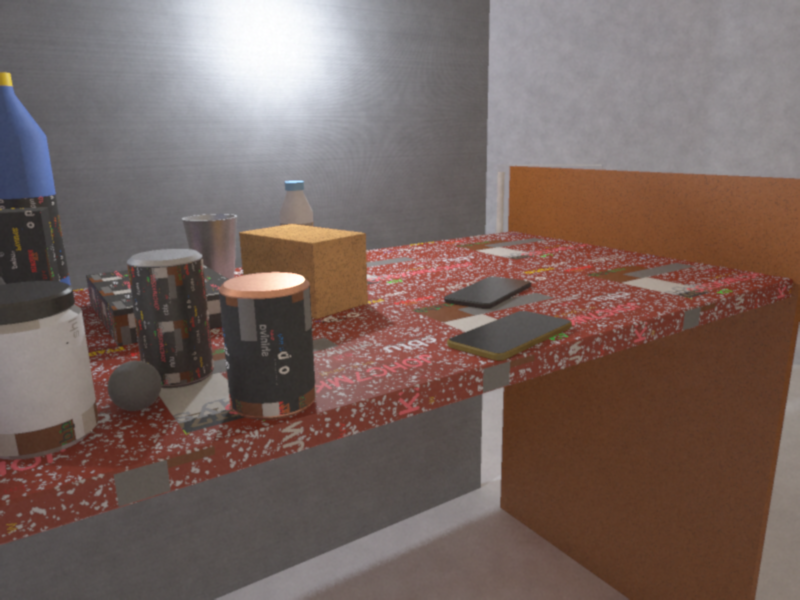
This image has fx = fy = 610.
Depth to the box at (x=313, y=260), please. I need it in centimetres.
Approximately 76.0 centimetres.
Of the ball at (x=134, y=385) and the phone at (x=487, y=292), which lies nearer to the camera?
The closer one is the ball.
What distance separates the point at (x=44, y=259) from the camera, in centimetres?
Somewhere near 63.0 centimetres.
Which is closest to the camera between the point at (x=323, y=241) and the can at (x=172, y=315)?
The can at (x=172, y=315), by the look of it.
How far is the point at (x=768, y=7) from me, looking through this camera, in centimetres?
234.5 centimetres, roughly.
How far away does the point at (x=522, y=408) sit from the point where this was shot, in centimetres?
151.0 centimetres.
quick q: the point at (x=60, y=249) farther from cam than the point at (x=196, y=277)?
Yes.
